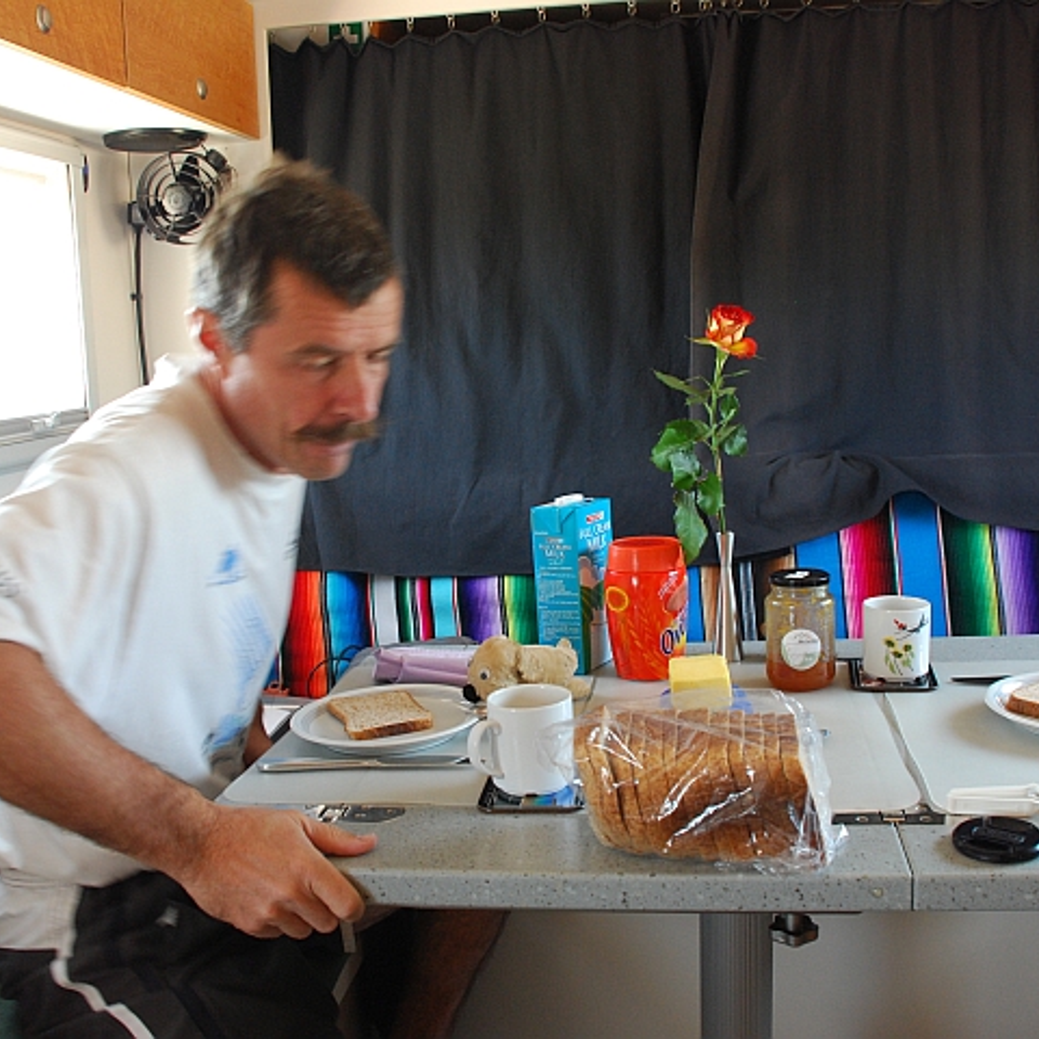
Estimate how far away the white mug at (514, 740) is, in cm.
107.2
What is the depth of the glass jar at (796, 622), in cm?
133.2
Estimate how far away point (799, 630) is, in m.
1.294
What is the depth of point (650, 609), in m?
1.356
